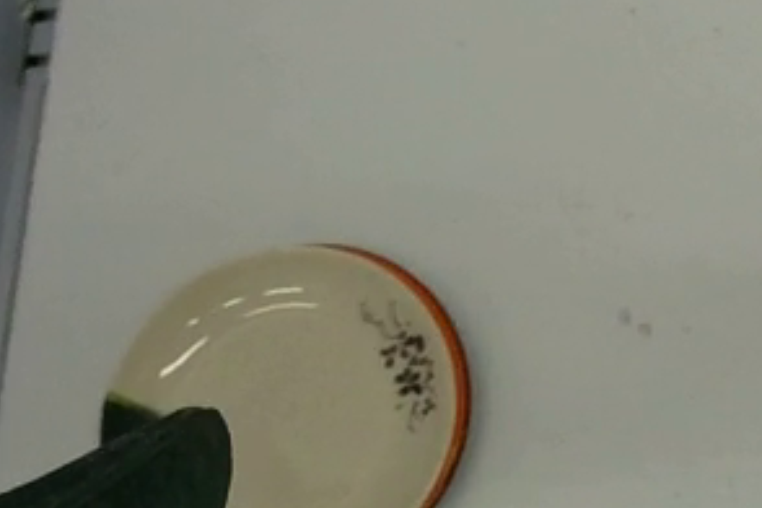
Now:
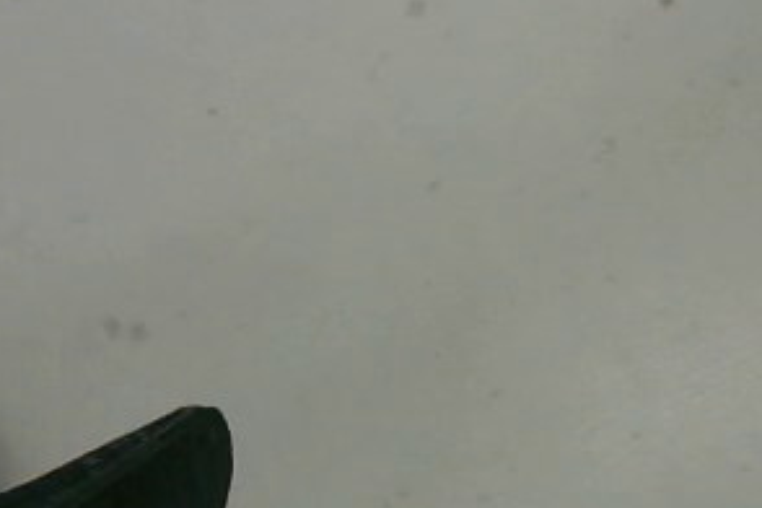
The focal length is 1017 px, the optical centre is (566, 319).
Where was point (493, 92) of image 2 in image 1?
out of view
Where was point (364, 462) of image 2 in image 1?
out of view
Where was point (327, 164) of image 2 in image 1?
out of view
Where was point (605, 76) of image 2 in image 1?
out of view
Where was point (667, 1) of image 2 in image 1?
out of view
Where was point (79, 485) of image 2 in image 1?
on the gripper
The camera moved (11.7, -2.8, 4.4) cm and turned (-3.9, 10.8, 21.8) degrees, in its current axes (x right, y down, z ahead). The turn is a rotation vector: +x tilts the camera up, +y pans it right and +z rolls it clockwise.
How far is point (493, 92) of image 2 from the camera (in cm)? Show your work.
Same point in image 1: out of view, so can't triangulate
Depth by eye ~ 42.4 cm
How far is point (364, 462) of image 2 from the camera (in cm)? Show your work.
Same point in image 1: out of view, so can't triangulate
Depth by eye ~ 39.1 cm
